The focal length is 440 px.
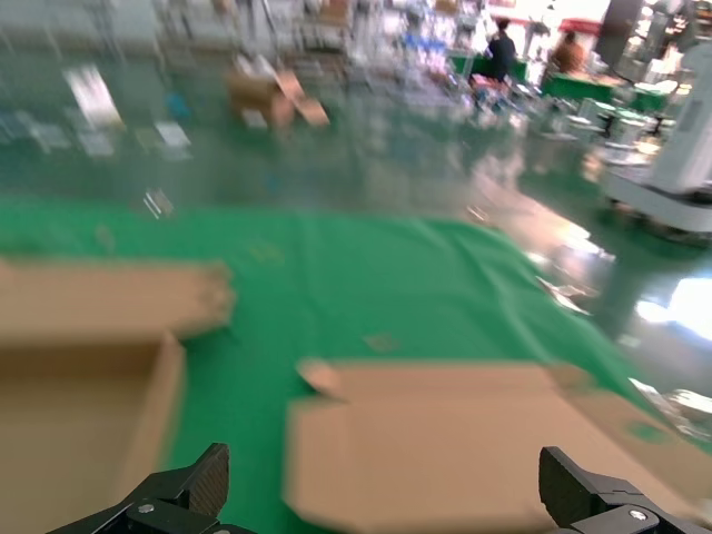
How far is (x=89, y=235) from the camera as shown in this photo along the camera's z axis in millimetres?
636

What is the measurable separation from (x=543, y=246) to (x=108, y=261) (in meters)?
2.675

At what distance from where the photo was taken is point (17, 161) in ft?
8.928

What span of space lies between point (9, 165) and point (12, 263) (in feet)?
9.123

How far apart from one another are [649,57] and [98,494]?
5846mm

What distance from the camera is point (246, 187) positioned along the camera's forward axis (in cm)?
287.9

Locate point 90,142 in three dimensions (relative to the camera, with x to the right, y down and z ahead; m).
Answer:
(-1.966, -0.932, 3.168)

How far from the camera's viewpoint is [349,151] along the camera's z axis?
12.559 feet

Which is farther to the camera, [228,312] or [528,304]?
[528,304]

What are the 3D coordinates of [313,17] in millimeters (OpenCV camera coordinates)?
(-624, -3487, 5969)

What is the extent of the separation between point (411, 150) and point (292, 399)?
3943 mm

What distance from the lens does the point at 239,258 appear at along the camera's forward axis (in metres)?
0.631

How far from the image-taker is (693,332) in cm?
214.3

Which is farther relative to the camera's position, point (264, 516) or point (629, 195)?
point (629, 195)

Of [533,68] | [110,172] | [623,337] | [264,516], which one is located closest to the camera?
[264,516]

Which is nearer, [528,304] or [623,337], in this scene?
[528,304]

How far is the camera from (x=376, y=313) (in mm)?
556

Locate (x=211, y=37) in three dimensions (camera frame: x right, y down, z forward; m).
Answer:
(-1.938, -3.079, 5.718)

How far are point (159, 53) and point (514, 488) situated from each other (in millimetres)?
6814

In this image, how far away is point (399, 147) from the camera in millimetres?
4140

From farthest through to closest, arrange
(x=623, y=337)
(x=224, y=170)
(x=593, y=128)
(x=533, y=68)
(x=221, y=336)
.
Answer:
(x=533, y=68) → (x=593, y=128) → (x=224, y=170) → (x=623, y=337) → (x=221, y=336)

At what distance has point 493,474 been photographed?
317 millimetres

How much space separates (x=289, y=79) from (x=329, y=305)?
12.655 ft
